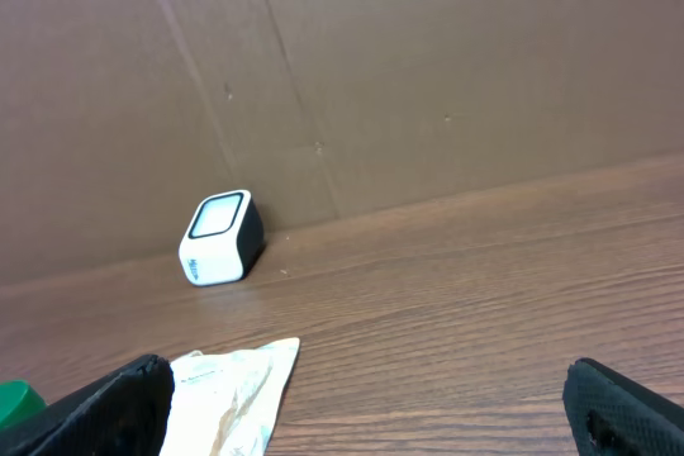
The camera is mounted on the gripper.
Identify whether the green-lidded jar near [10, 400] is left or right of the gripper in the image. left
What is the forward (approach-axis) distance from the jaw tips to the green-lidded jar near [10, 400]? 14.2 cm
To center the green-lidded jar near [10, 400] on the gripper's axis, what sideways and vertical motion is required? left 26.2 cm; down 16.6 cm
